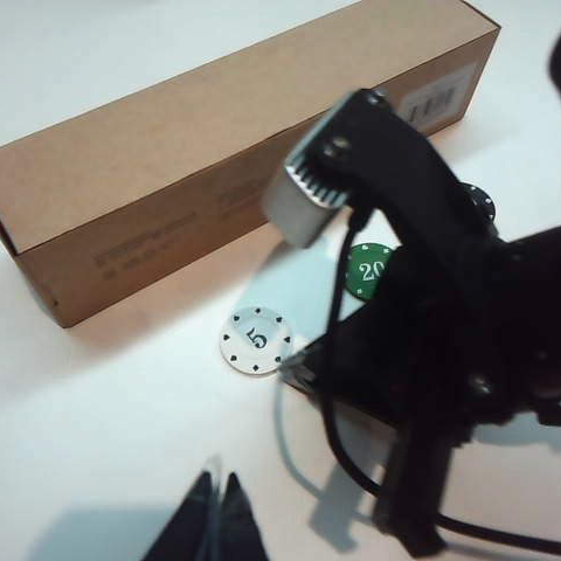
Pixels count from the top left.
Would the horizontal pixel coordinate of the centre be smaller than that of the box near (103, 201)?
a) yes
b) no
b
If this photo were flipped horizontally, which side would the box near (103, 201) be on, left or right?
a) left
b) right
b
